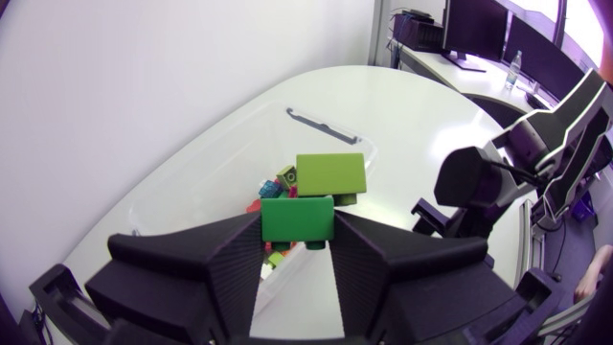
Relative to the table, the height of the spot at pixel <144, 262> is 31.3cm.
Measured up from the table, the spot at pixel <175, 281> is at 31.1cm.
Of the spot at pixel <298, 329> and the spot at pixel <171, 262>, the spot at pixel <298, 329> is lower.
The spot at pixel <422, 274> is 30.9cm above the table.
